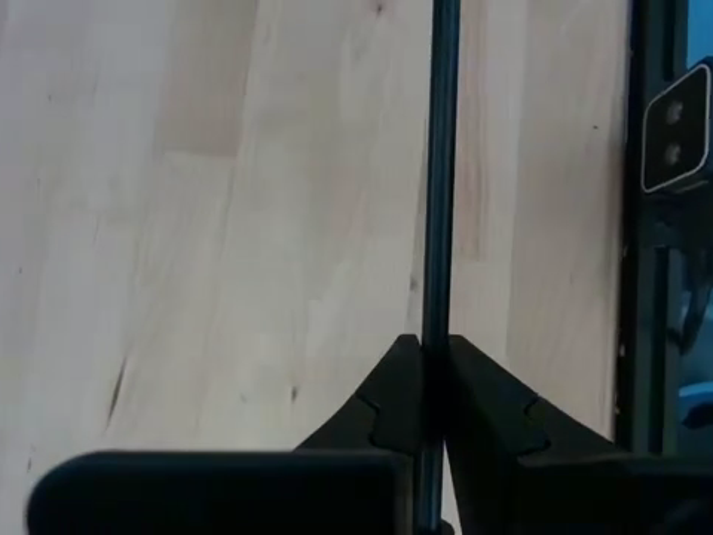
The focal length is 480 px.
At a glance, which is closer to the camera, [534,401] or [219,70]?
[534,401]

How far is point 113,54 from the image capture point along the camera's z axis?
27.1cm

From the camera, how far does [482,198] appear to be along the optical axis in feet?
0.78

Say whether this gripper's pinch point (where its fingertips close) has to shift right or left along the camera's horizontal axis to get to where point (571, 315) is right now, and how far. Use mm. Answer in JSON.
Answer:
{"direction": "right", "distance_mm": 87}

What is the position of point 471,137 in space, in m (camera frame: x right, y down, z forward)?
(0.059, -0.066, 0.241)

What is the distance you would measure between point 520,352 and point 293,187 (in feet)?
0.46

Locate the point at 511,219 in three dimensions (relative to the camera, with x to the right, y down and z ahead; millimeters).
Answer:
(77, -24, 233)

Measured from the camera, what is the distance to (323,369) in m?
0.23

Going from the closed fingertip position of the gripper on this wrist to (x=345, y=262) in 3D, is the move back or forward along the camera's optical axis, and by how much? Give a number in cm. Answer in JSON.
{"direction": "forward", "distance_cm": 13.2}

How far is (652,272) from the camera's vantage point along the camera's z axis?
0.717ft

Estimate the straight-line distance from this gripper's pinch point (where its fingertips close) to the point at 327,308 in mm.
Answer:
133

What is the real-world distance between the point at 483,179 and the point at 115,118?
0.20 meters

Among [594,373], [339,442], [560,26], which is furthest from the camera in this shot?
[560,26]

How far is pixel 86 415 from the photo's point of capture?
0.805 ft

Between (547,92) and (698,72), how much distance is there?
0.232ft

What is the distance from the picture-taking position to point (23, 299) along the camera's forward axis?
258 millimetres

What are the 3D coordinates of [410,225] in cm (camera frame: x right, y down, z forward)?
(2.7, -2.1, 23.9)

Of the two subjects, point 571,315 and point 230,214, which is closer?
point 571,315

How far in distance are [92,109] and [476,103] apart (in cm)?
20.6

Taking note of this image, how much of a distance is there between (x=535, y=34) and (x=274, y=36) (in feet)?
0.45

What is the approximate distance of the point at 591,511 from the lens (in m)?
0.04

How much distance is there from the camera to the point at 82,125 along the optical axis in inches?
10.53

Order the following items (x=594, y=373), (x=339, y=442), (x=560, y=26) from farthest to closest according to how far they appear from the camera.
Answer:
(x=560, y=26)
(x=594, y=373)
(x=339, y=442)

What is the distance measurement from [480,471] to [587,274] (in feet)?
0.61

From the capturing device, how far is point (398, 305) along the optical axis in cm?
23.4

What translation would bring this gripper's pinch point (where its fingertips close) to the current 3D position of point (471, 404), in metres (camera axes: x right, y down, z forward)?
(0.001, 0.001, -0.036)

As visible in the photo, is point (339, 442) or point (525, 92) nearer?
point (339, 442)
